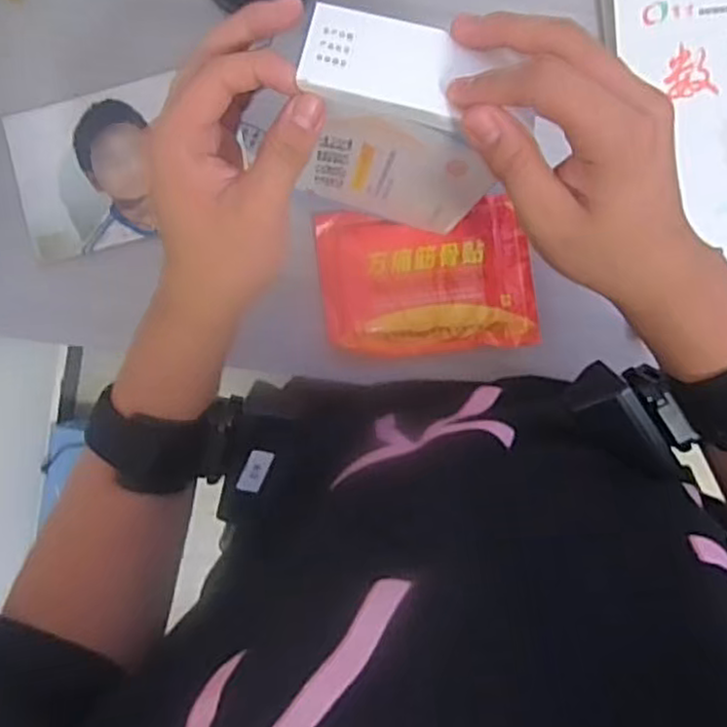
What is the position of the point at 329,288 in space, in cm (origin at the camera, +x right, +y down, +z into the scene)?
(-2.3, -5.0, 45.0)

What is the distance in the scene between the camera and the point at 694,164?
45.1cm

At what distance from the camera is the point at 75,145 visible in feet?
1.43

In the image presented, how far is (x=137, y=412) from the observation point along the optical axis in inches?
12.60

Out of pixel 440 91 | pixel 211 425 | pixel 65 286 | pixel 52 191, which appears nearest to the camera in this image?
pixel 440 91

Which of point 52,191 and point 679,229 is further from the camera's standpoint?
point 52,191

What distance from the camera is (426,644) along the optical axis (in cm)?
34.0

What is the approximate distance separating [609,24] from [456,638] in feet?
1.25

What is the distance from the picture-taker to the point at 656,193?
280 mm

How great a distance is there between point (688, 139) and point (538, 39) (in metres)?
0.22

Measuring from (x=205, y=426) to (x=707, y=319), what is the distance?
0.770 feet

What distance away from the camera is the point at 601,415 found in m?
0.34

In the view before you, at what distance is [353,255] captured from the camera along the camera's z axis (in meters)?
0.45

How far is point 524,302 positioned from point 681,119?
0.520 ft

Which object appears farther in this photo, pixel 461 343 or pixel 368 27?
pixel 461 343

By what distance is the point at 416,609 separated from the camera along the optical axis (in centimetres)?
34.5

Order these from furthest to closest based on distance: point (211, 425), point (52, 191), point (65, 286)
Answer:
1. point (65, 286)
2. point (52, 191)
3. point (211, 425)

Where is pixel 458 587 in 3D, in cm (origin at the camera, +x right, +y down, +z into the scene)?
(4.4, 10.4, 34.6)

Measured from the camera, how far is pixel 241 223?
29.1cm

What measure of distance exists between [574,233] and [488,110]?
0.06 meters

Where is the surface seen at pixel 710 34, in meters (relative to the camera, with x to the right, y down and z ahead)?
(0.223, -0.212, 0.435)

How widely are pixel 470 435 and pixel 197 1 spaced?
0.33 meters

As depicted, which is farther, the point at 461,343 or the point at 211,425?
the point at 461,343
